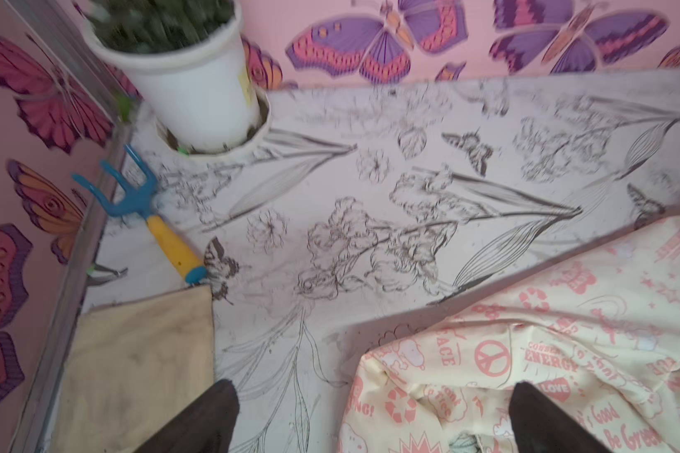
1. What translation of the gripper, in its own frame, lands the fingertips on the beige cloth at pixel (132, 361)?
Left: 24.8 cm; down: 14.5 cm; forward: 13.9 cm
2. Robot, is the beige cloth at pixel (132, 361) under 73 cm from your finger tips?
Yes
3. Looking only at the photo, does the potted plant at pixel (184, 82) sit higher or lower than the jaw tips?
Higher
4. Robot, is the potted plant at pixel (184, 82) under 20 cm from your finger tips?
No
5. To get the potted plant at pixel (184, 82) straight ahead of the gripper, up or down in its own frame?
Up
